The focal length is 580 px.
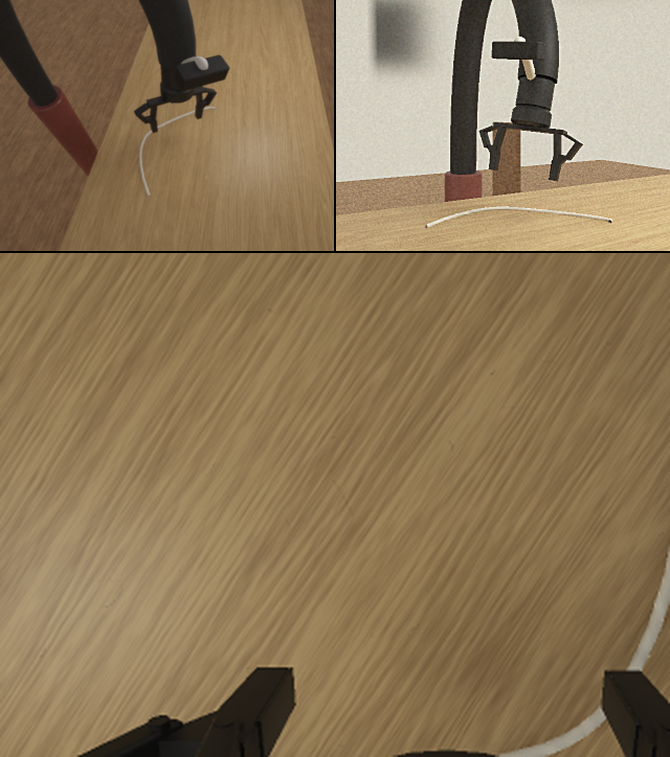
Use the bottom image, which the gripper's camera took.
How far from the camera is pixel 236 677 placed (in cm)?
23.8

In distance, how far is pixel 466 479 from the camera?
0.23 meters

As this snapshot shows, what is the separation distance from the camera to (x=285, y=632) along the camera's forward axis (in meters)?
0.24

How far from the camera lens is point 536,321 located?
0.756 feet

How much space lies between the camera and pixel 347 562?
23.5 centimetres

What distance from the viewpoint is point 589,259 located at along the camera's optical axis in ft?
0.75

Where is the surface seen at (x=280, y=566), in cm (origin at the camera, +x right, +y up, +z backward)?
(-1.9, -2.6, -23.8)

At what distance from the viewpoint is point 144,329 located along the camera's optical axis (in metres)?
0.25

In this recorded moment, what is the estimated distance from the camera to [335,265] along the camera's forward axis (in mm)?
240

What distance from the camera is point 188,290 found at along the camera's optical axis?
9.68 inches
